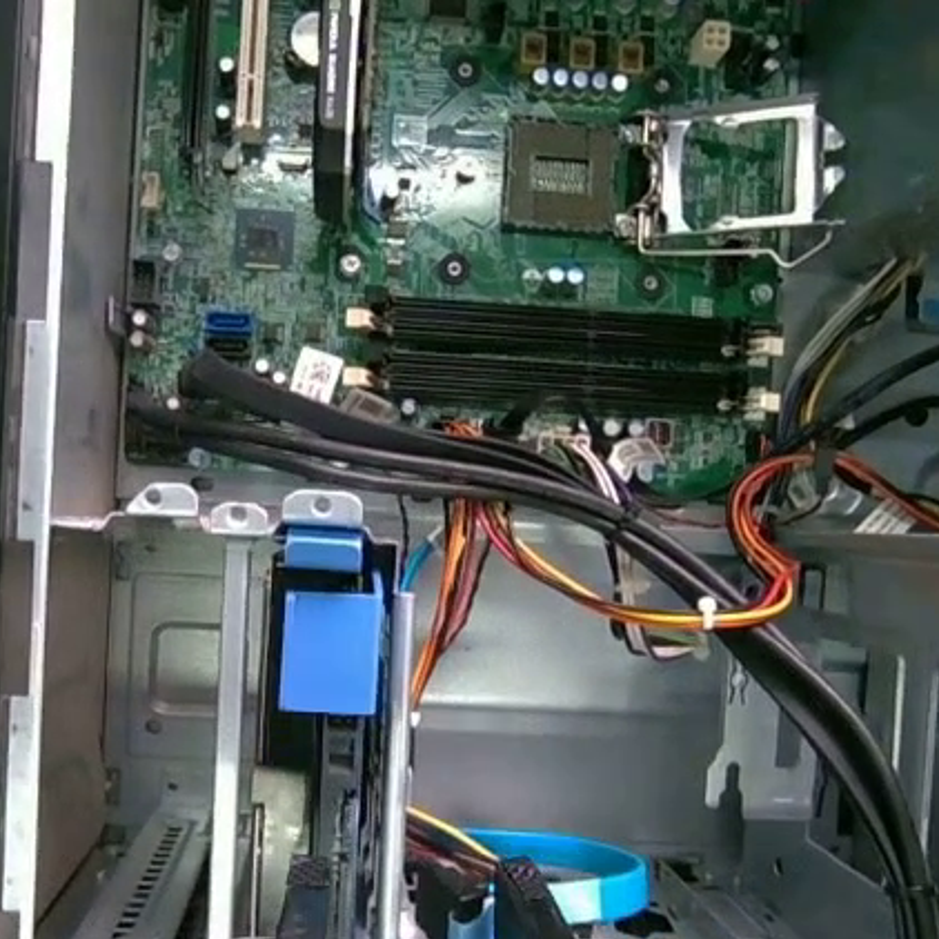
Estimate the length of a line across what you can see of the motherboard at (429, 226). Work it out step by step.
True size: about 22.5 cm
Opposite edges: (133, 206), (733, 248)
Size in the image = sqrt((733 - 133)^2 + (248 - 206)^2) = 601 px
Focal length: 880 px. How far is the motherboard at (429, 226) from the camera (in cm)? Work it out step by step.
Distance from the camera = focal length * true size / size in the image = 880 * 22.5 / 601 = 32.9 cm
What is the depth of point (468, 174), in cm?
33.1
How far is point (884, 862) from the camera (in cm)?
22.4
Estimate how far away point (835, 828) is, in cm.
34.3
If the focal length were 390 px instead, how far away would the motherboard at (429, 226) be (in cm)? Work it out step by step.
Distance from the camera = focal length * true size / size in the image = 390 * 22.5 / 601 = 14.6 cm
